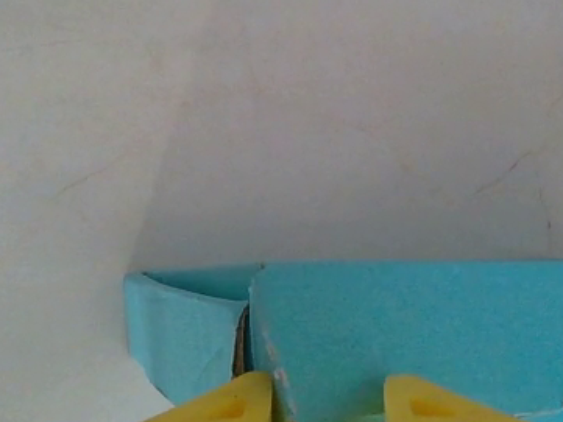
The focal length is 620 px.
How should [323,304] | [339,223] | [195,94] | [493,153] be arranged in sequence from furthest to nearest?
[493,153] > [339,223] > [195,94] > [323,304]

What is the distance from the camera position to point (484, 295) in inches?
4.56

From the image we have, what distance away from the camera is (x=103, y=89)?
209 mm

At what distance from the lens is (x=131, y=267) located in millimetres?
214

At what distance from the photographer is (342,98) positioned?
24.0cm

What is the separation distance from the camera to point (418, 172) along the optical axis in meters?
0.253

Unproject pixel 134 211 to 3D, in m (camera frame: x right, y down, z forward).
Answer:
(-0.050, 0.000, 0.214)

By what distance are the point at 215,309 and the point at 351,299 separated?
2.8cm

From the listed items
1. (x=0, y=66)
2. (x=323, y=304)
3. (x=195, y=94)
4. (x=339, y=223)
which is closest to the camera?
(x=323, y=304)

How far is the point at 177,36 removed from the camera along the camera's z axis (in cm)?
21.7

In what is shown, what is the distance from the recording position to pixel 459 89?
259 mm

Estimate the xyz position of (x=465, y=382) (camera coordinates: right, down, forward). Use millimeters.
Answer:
(31, 29, 103)

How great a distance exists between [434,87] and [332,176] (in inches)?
2.40

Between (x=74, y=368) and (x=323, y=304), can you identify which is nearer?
(x=323, y=304)

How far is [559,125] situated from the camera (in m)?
0.279

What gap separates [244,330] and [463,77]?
0.194 metres

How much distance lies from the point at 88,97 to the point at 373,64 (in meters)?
0.111

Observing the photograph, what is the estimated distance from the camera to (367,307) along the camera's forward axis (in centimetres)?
10.4

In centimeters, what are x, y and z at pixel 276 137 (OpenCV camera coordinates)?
(-0.2, -2.8, 23.1)

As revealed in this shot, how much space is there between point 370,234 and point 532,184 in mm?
87

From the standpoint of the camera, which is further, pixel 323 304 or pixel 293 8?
pixel 293 8

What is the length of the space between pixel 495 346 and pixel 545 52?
211mm

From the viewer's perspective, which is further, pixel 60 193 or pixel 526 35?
pixel 526 35
